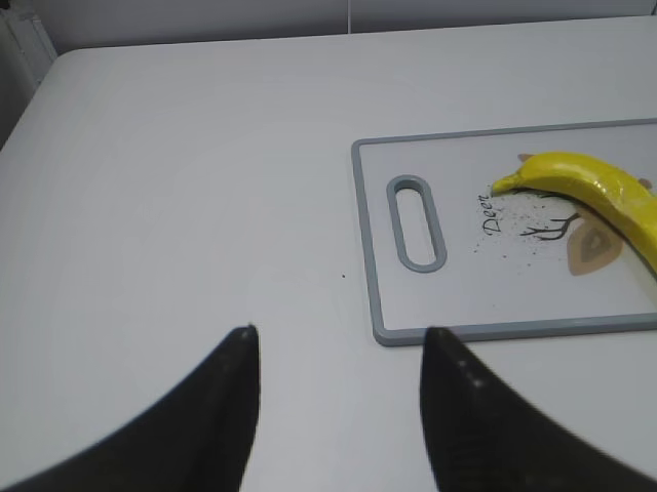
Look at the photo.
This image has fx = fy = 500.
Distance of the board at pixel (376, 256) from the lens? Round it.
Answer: I'd estimate 42 cm.
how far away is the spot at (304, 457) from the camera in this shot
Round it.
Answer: 32 cm from the camera.
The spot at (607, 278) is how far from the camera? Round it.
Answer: 40 cm.
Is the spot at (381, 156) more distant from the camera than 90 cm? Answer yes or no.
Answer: no
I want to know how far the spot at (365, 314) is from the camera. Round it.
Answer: Somewhere near 39 cm.
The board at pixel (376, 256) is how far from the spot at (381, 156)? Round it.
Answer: I'd say 13 cm.
